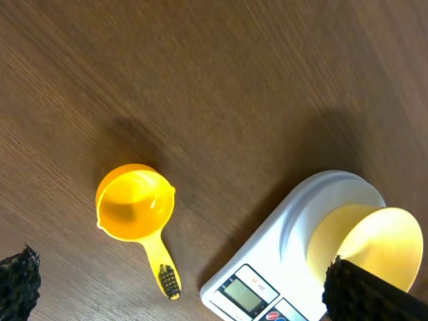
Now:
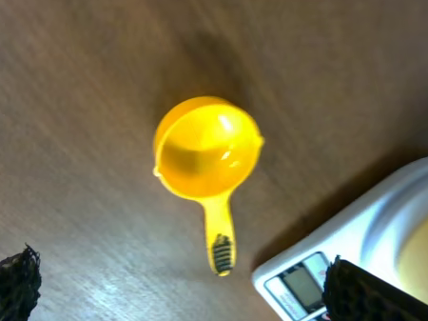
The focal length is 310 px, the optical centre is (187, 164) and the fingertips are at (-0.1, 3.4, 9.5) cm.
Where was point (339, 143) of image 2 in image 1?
[243, 176]
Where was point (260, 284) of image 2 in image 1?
[206, 300]
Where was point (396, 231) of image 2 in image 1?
[300, 236]
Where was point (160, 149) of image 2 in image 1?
[99, 208]
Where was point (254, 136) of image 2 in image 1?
[169, 187]
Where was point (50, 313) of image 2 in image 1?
out of view
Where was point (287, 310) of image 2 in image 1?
[235, 319]
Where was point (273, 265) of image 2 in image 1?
[213, 281]
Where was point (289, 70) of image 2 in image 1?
[191, 132]
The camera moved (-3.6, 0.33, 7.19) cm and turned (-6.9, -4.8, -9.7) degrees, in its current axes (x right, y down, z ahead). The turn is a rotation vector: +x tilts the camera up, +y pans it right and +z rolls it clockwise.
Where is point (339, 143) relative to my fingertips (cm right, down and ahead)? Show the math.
Same point in image 1: (243, 176)
Lens distortion: small
Corrected for the turn = (243, 176) rotated by (6.9, 4.8, 9.7) degrees = (271, 150)
Parallax in x = 271 - 339 = -68 px
Pixels from centre = 271 - 187 = 84 px
Depth = (focal length * move right - pixels from centre * move ahead) / parallax = (310 * (-3.6) - 84 * 7.19) / (-68) = (-1116 - 603.96) / (-68) = -1719.96 / (-68) = 25.3 cm
Right of the camera = (x - centre x) * depth / focal length = (339 - 187) * 25.3 / 310 = 12.4 cm
Down from the camera = (y - centre y) * depth / focal length = (143 - 164) * 25.3 / 310 = -1.7 cm
From the fingertips = (right, down, depth) - fingertips = (12.4, -1.7, 25.3) - (-0.1, 3.4, 9.5) = (12.5, -5.1, 15.8) cm
Is that point where the fingertips would close? no
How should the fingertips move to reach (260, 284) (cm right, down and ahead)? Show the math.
Same point in image 1: (206, 300)
Lens distortion: small
Corrected for the turn = (206, 300) rotated by (6.9, 4.8, 9.7) degrees = (211, 262)
Parallax in x = 211 - 260 = -49 px
Pixels from centre = 211 - 187 = 24 px
Depth = (focal length * move right - pixels from centre * move ahead) / parallax = (310 * (-3.6) - 24 * 7.19) / (-49) = (-1116 - 172.56) / (-49) = -1288.56 / (-49) = 26.3 cm
Right of the camera = (x - centre x) * depth / focal length = (260 - 187) * 26.3 / 310 = 6.2 cm
Down from the camera = (y - centre y) * depth / focal length = (284 - 164) * 26.3 / 310 = 10.2 cm
From the fingertips = (right, down, depth) - fingertips = (6.2, 10.2, 26.3) - (-0.1, 3.4, 9.5) = (6.3, 6.8, 16.8) cm
Is that point where the fingertips would close? no
